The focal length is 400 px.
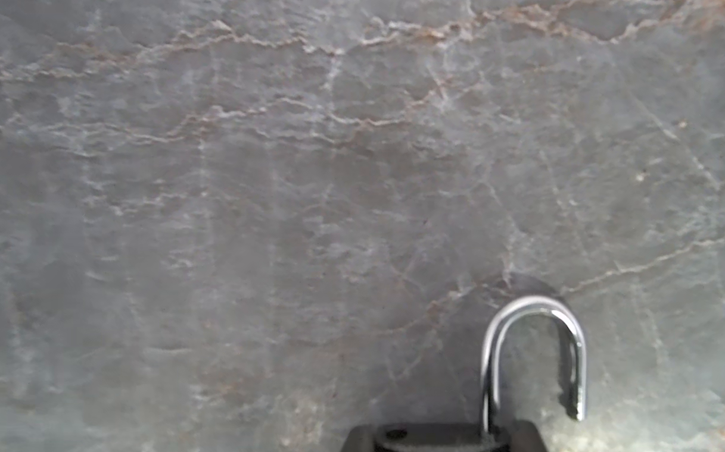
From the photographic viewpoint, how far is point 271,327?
4.26 inches

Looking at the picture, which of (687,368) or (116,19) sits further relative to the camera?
(116,19)

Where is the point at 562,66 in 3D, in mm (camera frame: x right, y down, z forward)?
(49, -36, 91)

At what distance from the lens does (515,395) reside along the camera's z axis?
0.096m

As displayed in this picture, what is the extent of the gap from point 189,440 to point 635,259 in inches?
4.79

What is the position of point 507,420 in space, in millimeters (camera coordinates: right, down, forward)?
(37, 46, 97)

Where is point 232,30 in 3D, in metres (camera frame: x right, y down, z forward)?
(-0.031, -0.046, 0.107)

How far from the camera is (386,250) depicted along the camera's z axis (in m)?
0.101

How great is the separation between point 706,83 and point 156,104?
13.6cm

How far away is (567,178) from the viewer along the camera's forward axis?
91mm

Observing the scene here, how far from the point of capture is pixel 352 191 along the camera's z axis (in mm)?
102

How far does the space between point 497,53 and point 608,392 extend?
0.084 m

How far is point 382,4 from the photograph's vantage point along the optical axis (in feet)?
0.325

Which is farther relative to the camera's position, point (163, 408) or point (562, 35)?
point (163, 408)

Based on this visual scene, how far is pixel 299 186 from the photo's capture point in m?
0.105

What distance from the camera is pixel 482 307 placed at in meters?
0.097

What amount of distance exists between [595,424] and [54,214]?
146 millimetres

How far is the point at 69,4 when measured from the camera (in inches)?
4.52

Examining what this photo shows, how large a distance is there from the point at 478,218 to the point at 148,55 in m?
0.091

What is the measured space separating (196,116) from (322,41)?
0.119 feet
